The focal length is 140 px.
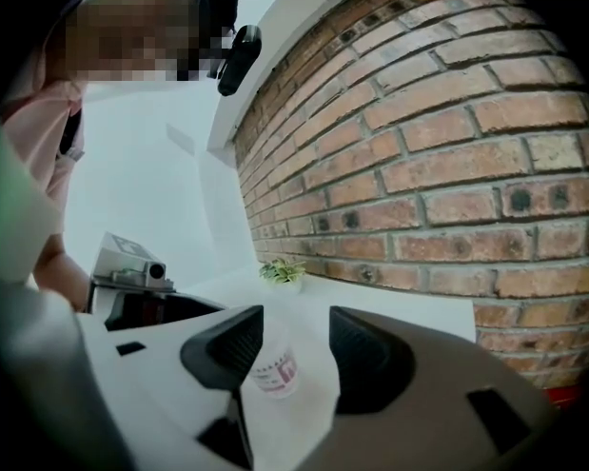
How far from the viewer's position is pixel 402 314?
175 millimetres

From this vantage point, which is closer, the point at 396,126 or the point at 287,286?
the point at 396,126

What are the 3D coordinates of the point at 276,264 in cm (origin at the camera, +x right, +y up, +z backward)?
(-4.1, -6.5, -32.3)

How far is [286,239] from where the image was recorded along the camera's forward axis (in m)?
0.482

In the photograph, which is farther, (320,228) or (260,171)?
(260,171)

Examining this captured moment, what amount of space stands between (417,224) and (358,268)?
0.491 feet

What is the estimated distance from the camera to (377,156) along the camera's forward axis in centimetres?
20.9

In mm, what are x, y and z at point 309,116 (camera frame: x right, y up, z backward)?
(37, 290, -290)

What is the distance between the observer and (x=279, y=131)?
0.387 metres

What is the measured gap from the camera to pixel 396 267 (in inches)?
8.89

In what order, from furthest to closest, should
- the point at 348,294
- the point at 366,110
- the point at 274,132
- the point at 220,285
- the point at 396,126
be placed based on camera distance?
the point at 220,285 → the point at 274,132 → the point at 348,294 → the point at 366,110 → the point at 396,126

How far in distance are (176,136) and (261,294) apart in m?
0.949

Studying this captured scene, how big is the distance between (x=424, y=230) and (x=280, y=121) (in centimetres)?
46.5

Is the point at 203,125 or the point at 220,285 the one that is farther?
the point at 203,125

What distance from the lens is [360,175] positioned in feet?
0.799

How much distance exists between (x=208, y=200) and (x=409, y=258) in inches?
31.06

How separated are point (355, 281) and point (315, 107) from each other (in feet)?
1.358

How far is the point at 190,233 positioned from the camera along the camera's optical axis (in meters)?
0.674

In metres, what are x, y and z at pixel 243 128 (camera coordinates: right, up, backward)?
(-0.243, 0.506, -0.568)

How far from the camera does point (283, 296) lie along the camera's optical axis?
335mm

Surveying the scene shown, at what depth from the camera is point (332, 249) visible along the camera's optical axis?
33.8 centimetres

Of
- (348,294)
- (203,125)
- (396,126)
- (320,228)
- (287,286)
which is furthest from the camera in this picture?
(203,125)

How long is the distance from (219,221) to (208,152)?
382 mm
